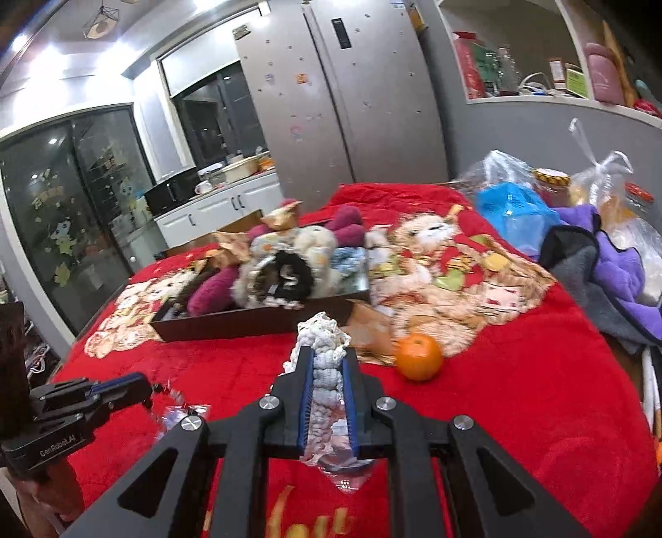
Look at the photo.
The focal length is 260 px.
- Looking at this photo, is the surface at (261, 407) or the surface at (343, 493) farther from where the picture was taken?
- The surface at (343, 493)
- Distance of the surface at (433, 251) from camera < 620 mm? (Y/N)
- Y
- Estimate how far the surface at (332, 410) lies from the surface at (433, 251) in the physical scene.
- 267 mm
- Kindly provide the distance between the surface at (343, 493) and the surface at (164, 107).
- 2749 mm
- Distance from camera: which is greater, the surface at (332, 410) or the surface at (164, 107)?
- The surface at (164, 107)
